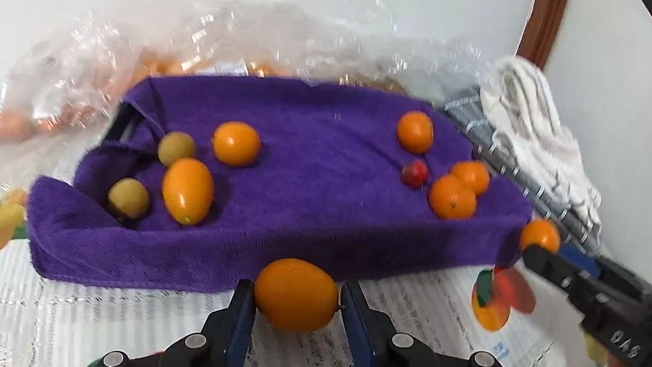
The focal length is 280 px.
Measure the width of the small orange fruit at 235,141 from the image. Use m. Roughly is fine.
Close to 0.03 m.

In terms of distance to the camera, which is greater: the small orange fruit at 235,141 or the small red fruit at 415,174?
Looks like the small red fruit.

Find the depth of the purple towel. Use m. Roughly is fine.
Close to 0.20 m.

